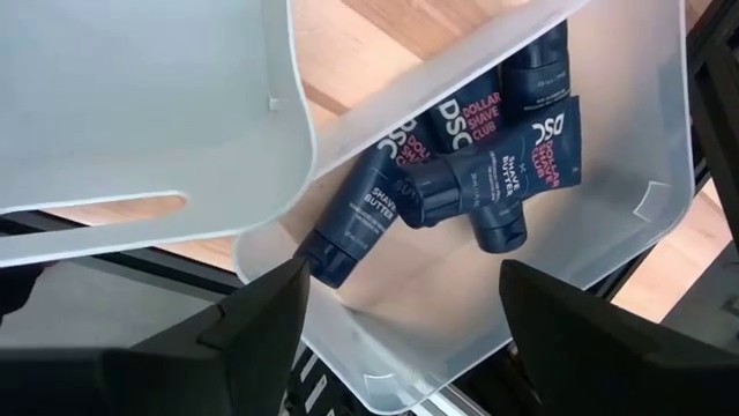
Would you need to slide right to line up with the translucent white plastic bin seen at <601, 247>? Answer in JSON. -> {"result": true}
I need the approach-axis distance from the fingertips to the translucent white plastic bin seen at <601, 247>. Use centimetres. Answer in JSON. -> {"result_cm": 8.3}
